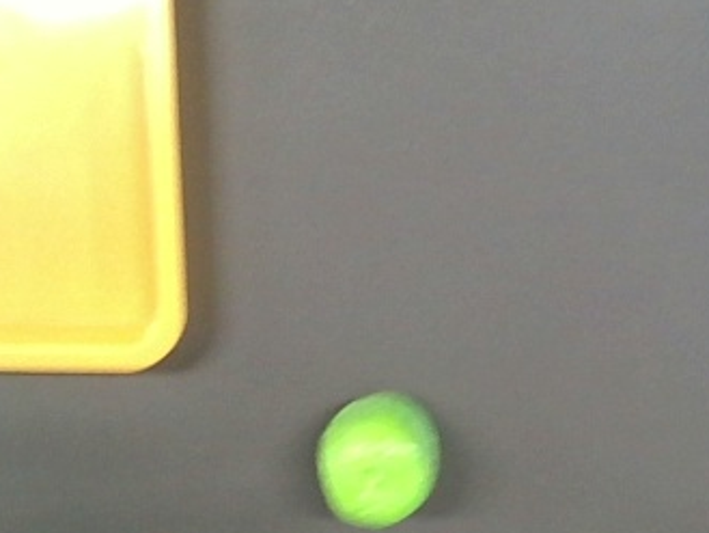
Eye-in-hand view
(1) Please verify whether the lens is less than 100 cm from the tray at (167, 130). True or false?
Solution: true
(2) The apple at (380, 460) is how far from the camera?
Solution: 47.6 cm
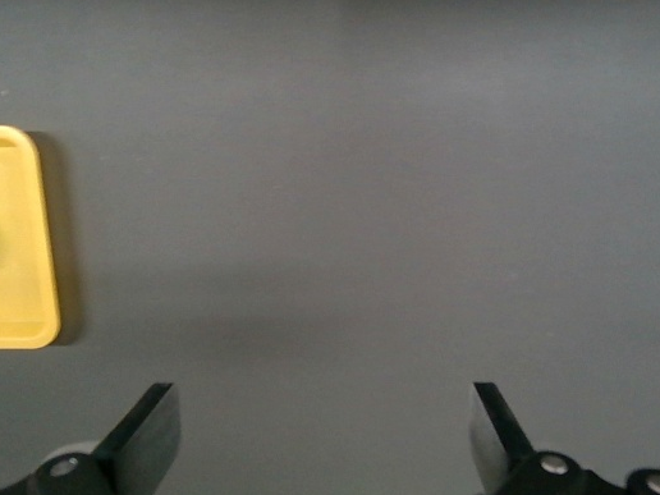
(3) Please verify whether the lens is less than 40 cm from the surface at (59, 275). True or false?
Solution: false
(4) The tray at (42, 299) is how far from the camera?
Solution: 59.6 cm
